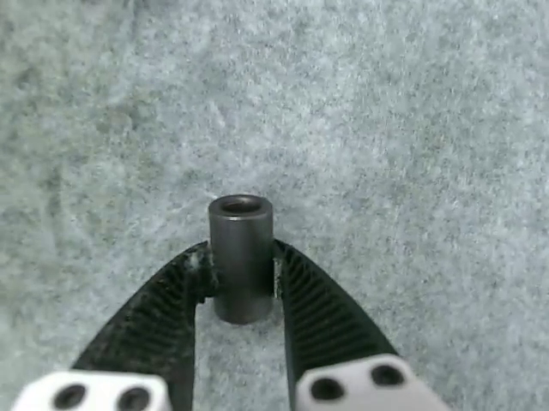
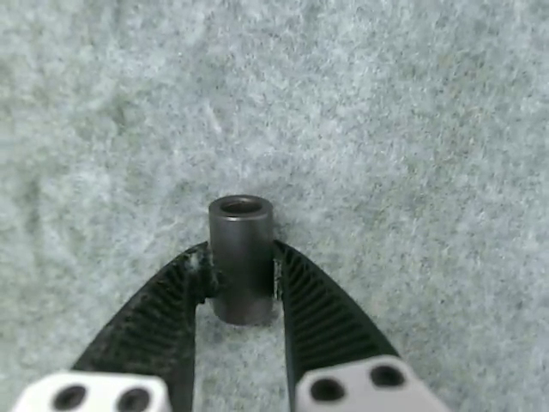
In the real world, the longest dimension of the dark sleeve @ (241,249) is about 3.9 centimeters.
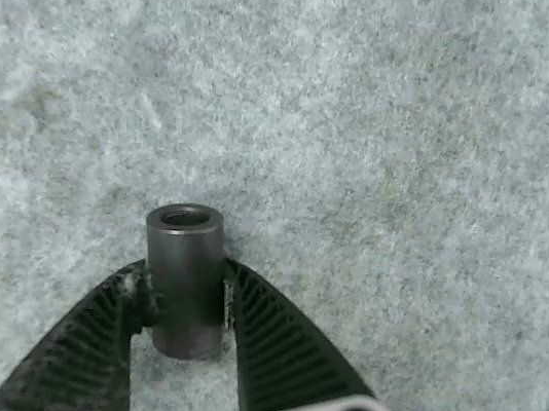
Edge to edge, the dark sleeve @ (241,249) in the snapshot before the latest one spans 1.8 centimeters.
